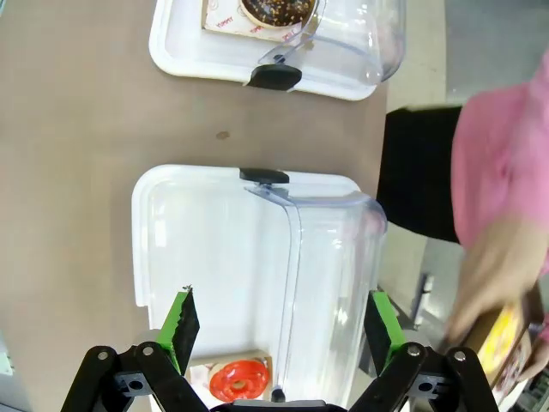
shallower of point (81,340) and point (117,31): point (117,31)
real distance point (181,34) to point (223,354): 44.5 centimetres
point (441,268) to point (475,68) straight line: 137.0 centimetres
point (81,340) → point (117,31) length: 43.1 centimetres
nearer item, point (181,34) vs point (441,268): point (181,34)
